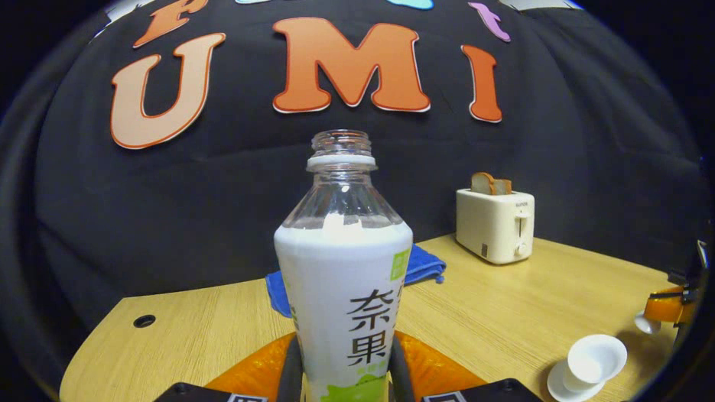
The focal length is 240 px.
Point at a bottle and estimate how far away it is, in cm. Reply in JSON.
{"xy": [344, 237], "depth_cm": 7.9}
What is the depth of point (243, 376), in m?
0.083
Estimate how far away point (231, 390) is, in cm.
7.2
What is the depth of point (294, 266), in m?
0.085
